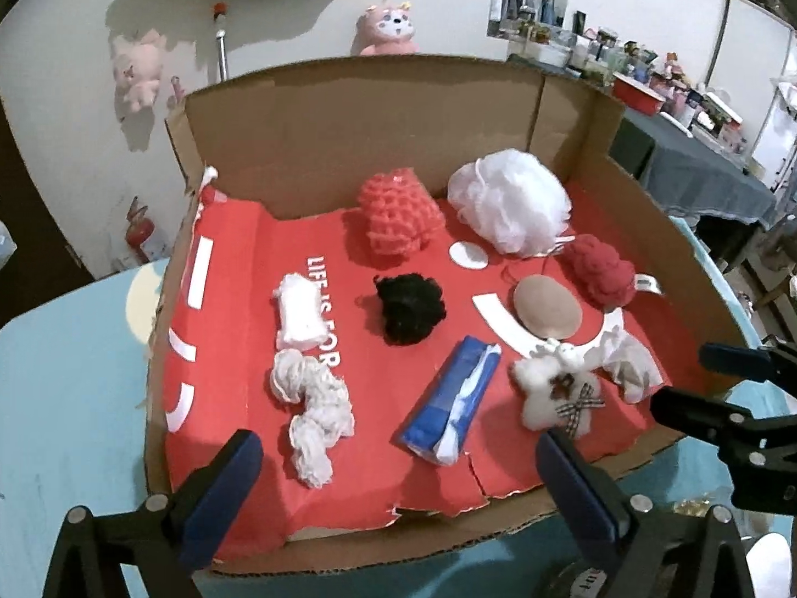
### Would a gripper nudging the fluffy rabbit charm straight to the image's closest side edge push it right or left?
Right

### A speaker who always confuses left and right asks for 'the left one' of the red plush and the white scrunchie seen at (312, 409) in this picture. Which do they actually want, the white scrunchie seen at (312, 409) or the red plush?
The red plush

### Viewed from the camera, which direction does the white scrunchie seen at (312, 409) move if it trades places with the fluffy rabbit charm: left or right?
Right

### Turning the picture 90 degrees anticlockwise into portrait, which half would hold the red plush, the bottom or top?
Top

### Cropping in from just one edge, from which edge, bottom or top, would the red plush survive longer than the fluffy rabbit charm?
Bottom

